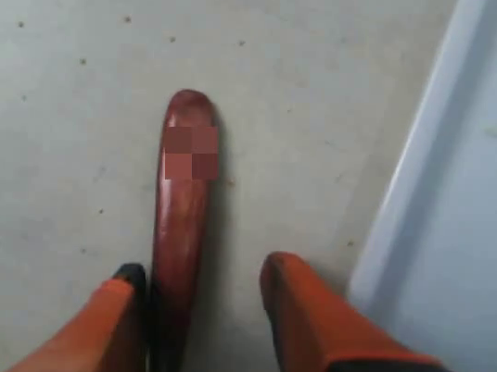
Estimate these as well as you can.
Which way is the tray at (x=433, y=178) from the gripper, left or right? right
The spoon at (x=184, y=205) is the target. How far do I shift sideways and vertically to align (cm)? left by 1cm, up by 3cm
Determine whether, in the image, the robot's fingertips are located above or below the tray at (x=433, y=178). below
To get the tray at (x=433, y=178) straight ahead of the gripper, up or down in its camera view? up
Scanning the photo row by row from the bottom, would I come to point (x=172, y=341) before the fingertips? yes
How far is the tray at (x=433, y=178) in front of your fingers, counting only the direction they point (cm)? approximately 1cm
